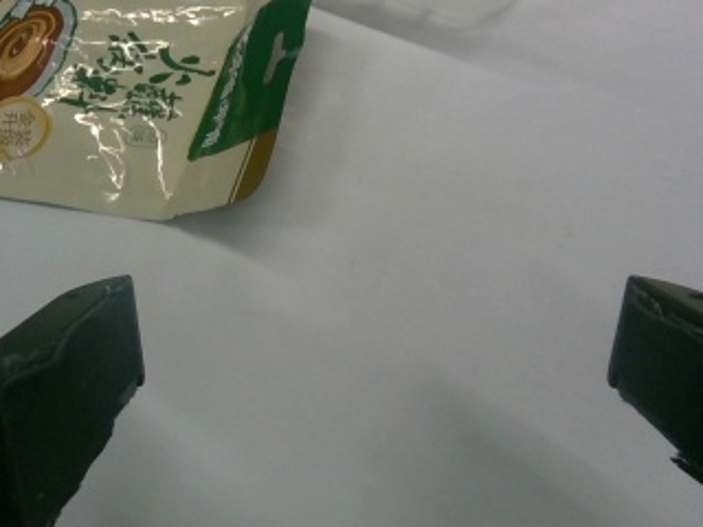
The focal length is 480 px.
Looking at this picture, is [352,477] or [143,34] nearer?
[352,477]

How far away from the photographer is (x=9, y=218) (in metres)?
0.173

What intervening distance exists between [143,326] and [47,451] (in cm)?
9.5

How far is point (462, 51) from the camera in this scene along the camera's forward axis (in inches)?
8.38

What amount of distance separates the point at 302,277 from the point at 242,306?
0.021 metres

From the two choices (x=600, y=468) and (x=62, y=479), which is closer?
(x=62, y=479)

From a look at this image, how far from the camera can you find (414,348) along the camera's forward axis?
0.480 feet

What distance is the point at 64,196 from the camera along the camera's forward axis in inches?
6.90

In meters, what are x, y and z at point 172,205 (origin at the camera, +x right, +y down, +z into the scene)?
(-0.065, -0.021, 0.171)

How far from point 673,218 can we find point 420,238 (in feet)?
0.286

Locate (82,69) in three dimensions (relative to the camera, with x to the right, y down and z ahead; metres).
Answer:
(-0.113, -0.082, 0.195)

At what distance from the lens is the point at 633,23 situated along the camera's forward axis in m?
0.220

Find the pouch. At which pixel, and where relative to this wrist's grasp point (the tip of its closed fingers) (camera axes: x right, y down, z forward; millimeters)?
[110, 99], offset (-103, -73, 77)

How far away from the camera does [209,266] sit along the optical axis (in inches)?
6.34

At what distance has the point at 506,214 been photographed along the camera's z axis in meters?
0.169

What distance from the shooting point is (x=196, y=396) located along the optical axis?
14.0cm

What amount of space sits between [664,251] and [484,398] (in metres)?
0.081

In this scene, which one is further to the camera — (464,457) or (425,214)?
(425,214)
